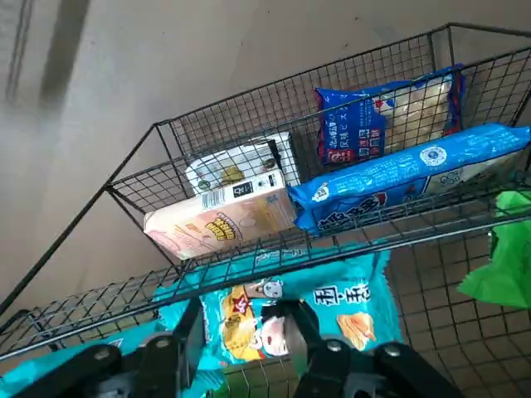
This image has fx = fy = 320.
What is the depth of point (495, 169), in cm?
29.3
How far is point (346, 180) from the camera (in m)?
0.309
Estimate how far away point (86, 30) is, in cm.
46.6
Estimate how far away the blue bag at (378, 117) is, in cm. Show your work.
Physical size: about 17.8 cm
Edge pixels: (321, 127), (458, 105)
Apparent size = sqrt((458 - 321)^2 + (127 - 105)^2) = 139 px
Distance = focal length * physical size / apparent size = 320 * 17.8 / 139 = 41.0 cm
